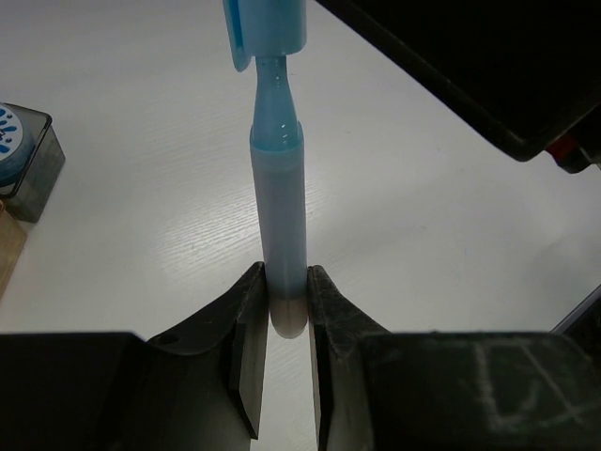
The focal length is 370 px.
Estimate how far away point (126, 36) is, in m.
0.424
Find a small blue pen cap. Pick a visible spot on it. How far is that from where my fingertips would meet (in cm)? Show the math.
Where the fingertips would meet: at (288, 271), depth ≈ 14.9 cm
Small blue pen cap: at (264, 27), depth ≈ 7.9 cm
Ahead = object depth - fingertip depth = 7.9 - 14.9 = -7.0 cm
Right of the fingertips ≈ -0.3 cm
Down from the fingertips ≈ -6.0 cm
Total distance = √(ahead² + right² + down²) = √((-7.0)² + (-0.3)² + (-6.0)²) = 9.2 cm
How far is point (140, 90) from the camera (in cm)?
40.5
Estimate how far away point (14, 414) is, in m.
0.030
